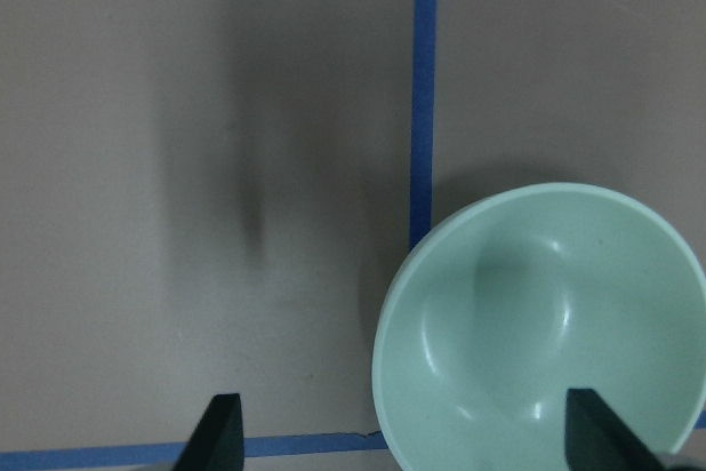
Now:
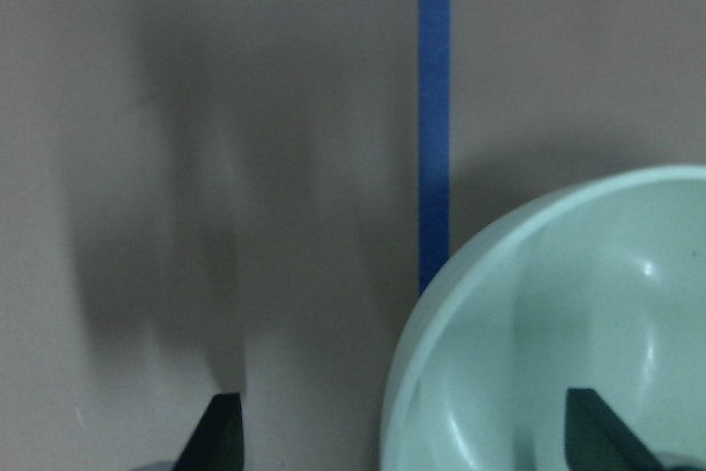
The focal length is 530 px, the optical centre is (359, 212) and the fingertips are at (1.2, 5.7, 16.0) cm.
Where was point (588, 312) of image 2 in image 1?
[524, 278]
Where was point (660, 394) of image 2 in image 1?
[575, 340]
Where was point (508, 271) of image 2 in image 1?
[467, 241]
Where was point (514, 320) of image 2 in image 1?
[472, 278]
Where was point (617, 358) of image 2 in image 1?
[544, 312]
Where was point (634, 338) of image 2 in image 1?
[557, 299]
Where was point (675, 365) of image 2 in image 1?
[586, 320]
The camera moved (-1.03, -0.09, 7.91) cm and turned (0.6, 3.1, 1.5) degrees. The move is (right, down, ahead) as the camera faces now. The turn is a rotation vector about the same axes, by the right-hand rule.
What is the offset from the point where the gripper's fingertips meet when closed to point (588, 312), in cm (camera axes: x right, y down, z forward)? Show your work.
Same point in image 1: (524, 278)
Lens distortion: small
Corrected for the turn = (524, 278) rotated by (-0.6, -3.1, -1.5) degrees = (495, 279)
Parallax in x = 495 - 588 = -93 px
Pixels from centre = 495 - 359 = 136 px
Depth = (focal length · move right - pixels from centre · move ahead) / parallax = (530 · (-1.03) - 136 · 7.91) / (-93) = (-545.9 - 1075.76) / (-93) = -1621.66 / (-93) = 17.4 cm
Right of the camera = (x - centre x) · depth / focal length = (588 - 359) · 17.4 / 530 = 7.5 cm
Down from the camera = (y - centre y) · depth / focal length = (312 - 212) · 17.4 / 530 = 3.3 cm
From the fingertips = (right, down, depth) - fingertips = (7.5, 3.3, 17.4) - (1.2, 5.7, 16.0) = (6.3, -2.4, 1.4) cm
Would closing now pinch that exact spot? no
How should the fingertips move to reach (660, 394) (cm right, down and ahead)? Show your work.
Same point in image 1: (575, 340)
Lens distortion: small
Corrected for the turn = (575, 340) rotated by (-0.6, -3.1, -1.5) degrees = (546, 338)
Parallax in x = 546 - 660 = -114 px
Pixels from centre = 546 - 359 = 187 px
Depth = (focal length · move right - pixels from centre · move ahead) / parallax = (530 · (-1.03) - 187 · 7.91) / (-114) = (-545.9 - 1479.17) / (-114) = -2025.07 / (-114) = 17.8 cm
Right of the camera = (x - centre x) · depth / focal length = (660 - 359) · 17.8 / 530 = 10.1 cm
Down from the camera = (y - centre y) · depth / focal length = (394 - 212) · 17.8 / 530 = 6.1 cm
From the fingertips = (right, down, depth) - fingertips = (10.1, 6.1, 17.8) - (1.2, 5.7, 16.0) = (8.9, 0.4, 1.8) cm
Would closing now pinch that exact spot? no
